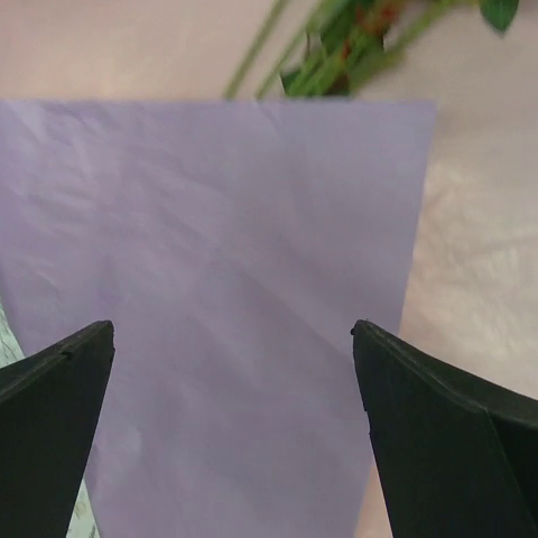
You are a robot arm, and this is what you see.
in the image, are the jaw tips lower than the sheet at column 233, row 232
Yes.
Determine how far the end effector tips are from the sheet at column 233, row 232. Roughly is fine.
123 mm.
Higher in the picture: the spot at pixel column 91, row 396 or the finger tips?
The finger tips.
